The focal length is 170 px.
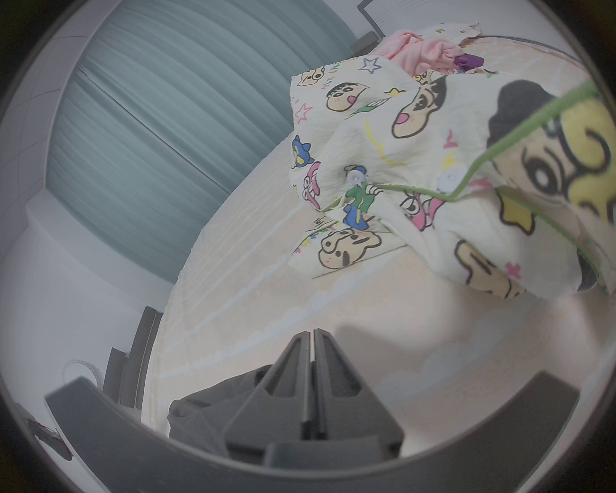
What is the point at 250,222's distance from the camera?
1.185 ft

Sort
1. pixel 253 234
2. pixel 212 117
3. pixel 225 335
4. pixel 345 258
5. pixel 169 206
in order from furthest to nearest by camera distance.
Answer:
1. pixel 169 206
2. pixel 212 117
3. pixel 253 234
4. pixel 225 335
5. pixel 345 258

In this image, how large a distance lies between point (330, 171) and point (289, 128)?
1.379 m

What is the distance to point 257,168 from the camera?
94.6 centimetres

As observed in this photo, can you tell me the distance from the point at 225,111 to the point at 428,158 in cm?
150.3

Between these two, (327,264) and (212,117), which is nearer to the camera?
(327,264)

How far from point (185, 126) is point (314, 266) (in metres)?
1.588

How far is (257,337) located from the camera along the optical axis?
15.3cm

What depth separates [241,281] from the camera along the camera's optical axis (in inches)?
9.39

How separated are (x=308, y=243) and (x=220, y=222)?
2.274 feet

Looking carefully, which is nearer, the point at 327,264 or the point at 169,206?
the point at 327,264

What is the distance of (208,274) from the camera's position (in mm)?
387

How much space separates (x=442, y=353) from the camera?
0.060 meters

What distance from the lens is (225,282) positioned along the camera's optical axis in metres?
0.283

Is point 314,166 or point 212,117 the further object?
point 212,117

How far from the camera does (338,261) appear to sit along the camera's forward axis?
12.4cm

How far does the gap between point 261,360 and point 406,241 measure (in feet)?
0.500

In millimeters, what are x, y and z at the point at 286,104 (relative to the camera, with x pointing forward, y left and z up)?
(1042, 166, 1106)

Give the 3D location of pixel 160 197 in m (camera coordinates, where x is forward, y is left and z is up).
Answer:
(1.236, 1.408, 0.469)

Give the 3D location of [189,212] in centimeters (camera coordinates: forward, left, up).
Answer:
(141.7, 116.5, 33.7)

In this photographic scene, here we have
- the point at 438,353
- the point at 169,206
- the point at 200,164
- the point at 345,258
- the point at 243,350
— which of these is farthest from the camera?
the point at 169,206

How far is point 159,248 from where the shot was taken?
154.9 cm

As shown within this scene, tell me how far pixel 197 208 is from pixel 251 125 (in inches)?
35.91
